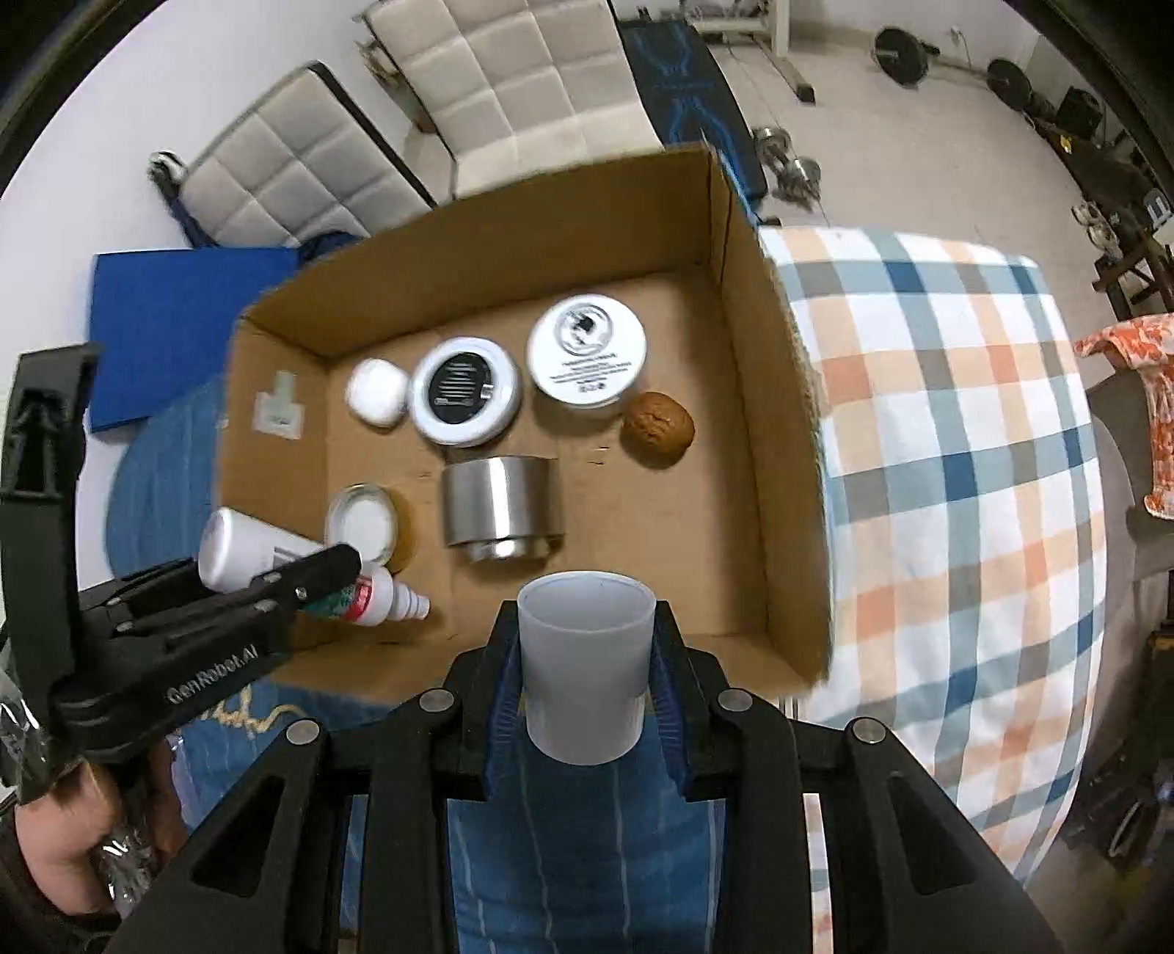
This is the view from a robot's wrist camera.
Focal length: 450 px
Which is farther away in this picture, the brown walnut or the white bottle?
It would be the brown walnut.
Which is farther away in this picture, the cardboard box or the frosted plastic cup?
It would be the cardboard box.
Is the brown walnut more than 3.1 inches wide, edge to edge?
no
